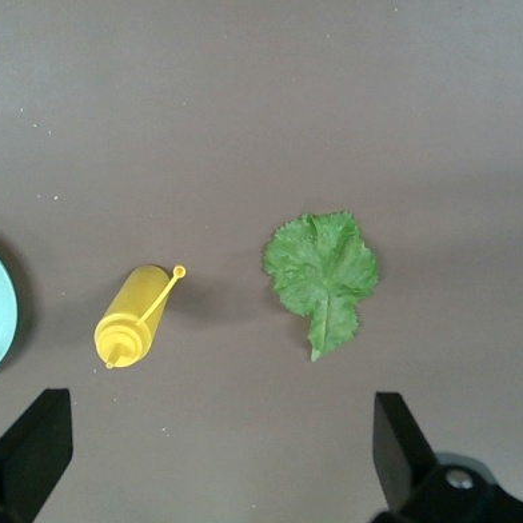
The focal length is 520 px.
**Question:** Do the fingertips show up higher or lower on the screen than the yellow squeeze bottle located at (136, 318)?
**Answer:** lower

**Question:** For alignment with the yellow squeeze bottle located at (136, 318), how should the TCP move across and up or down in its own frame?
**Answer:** 9.1 centimetres to the left and 5.7 centimetres down

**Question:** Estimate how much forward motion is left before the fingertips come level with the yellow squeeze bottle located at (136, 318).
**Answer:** roughly 26.3 centimetres

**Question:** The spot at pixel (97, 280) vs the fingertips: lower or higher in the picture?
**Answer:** higher

